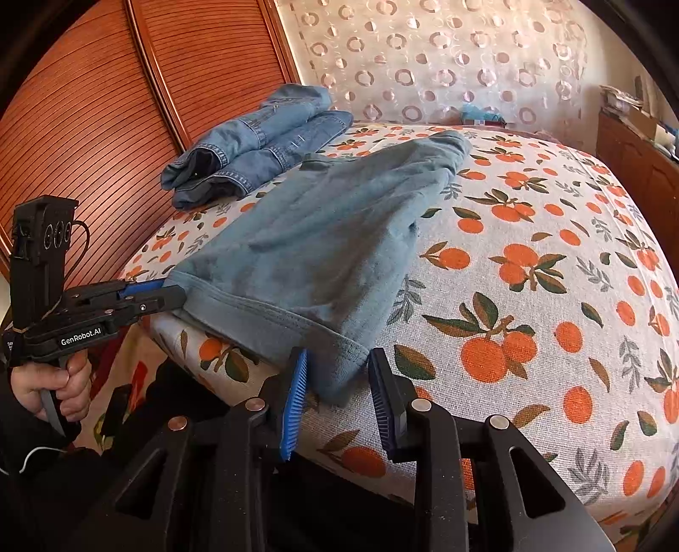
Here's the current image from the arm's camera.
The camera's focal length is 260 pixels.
Camera distance of pixel (126, 226)? The camera is 59.1 centimeters from pixel (126, 226).
For my depth test, please say which of pixel (231, 322) and pixel (238, 162) is the farther object. Looks like pixel (238, 162).
Which has the lower depth value, pixel (287, 220) or pixel (283, 187)? pixel (287, 220)
